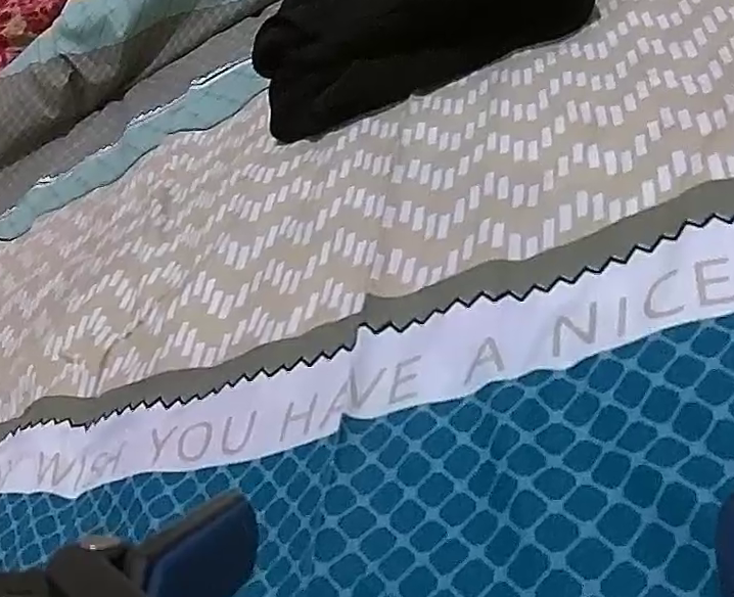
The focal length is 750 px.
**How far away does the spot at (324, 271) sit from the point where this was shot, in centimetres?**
34.2

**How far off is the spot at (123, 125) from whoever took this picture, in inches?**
27.8

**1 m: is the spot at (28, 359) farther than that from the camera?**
no

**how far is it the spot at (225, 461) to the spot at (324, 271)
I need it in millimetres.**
100

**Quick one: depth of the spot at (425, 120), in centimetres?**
39.2

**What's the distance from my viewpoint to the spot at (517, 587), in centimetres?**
17.4

